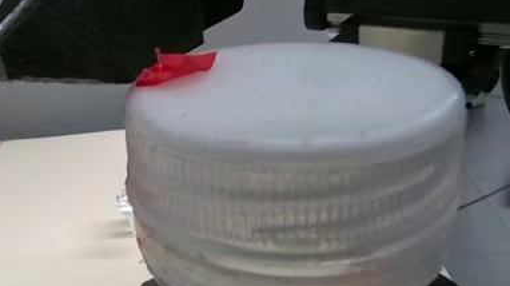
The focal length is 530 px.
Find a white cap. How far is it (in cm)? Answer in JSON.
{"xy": [261, 223], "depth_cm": 5.2}
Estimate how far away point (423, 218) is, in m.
0.056
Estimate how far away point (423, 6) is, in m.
0.094
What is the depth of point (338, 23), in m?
0.109
